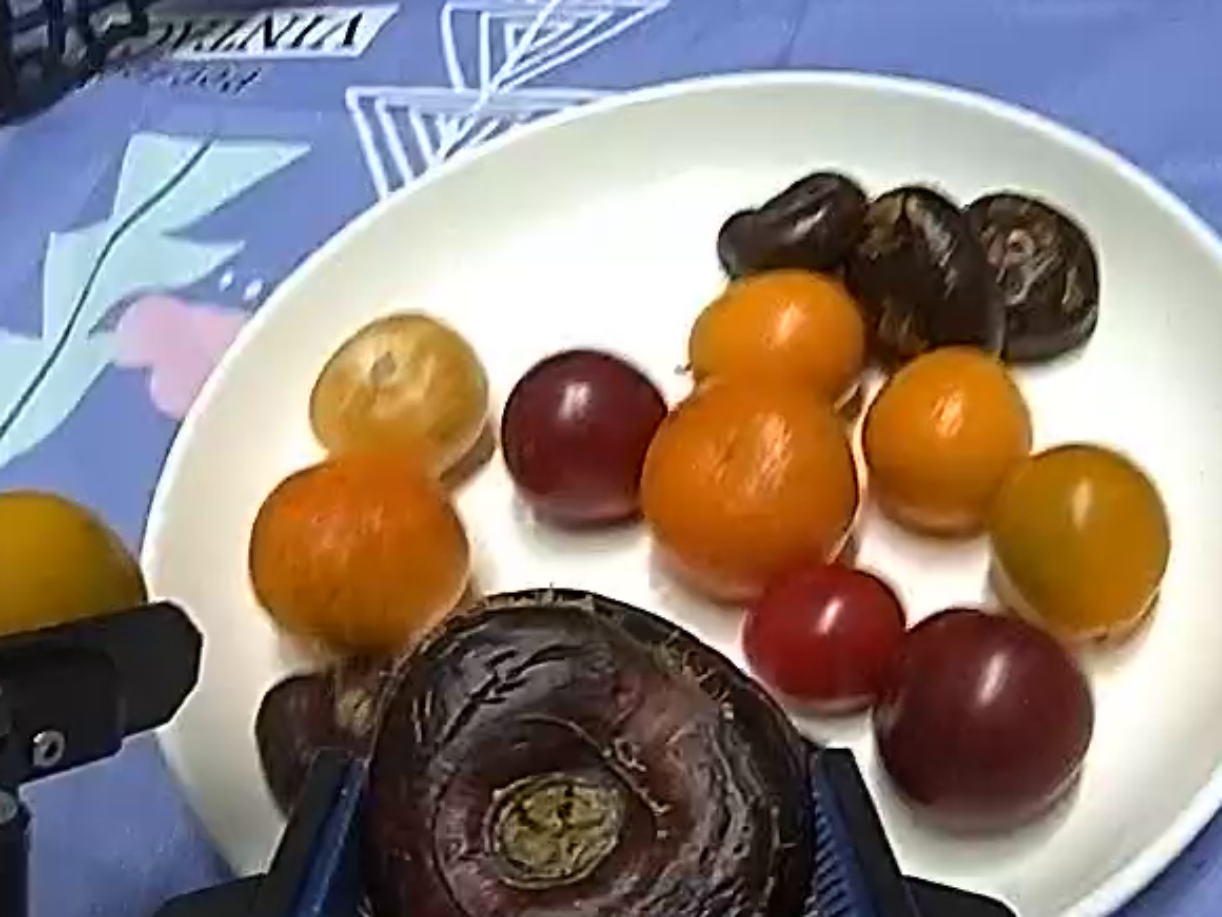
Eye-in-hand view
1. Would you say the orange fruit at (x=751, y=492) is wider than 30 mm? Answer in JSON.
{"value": true}
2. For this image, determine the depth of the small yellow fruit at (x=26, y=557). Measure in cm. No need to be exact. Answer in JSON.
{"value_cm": 17}
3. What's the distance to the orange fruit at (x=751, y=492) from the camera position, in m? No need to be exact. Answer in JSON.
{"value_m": 0.25}
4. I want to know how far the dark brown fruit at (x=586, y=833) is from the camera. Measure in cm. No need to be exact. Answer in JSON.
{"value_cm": 11}
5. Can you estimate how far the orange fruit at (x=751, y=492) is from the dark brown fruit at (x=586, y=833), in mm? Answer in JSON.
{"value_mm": 148}
